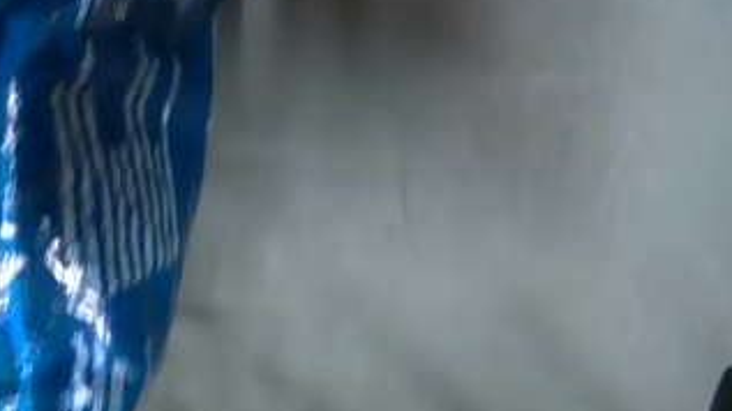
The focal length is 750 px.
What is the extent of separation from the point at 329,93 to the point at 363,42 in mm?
15

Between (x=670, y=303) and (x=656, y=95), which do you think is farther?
(x=670, y=303)

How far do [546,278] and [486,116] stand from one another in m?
0.051

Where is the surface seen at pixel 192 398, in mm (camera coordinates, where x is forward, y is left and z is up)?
(221, 51, -56)

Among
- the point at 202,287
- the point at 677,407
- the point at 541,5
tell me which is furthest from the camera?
the point at 677,407

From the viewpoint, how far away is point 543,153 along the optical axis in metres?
0.195

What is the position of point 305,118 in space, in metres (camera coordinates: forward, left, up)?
(0.188, 0.015, 0.022)

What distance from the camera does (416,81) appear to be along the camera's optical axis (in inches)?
7.30

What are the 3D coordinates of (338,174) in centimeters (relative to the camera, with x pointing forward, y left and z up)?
(19.5, 0.8, 0.8)

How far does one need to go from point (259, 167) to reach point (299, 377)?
0.217ft

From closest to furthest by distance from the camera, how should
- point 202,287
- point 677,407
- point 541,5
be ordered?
point 541,5
point 202,287
point 677,407

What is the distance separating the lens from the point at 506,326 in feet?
0.715

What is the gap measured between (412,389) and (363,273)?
41mm

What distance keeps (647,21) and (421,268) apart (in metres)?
0.084

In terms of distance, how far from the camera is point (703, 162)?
200mm

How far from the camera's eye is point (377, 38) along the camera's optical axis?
7.08 inches

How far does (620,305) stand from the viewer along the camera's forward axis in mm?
217

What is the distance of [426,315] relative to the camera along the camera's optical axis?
0.704 ft

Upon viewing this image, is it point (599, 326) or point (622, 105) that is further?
point (599, 326)

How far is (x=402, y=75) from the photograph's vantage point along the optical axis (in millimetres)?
184

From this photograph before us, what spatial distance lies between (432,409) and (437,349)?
0.84 inches

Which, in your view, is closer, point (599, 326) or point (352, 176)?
point (352, 176)

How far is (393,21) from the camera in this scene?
0.585 ft
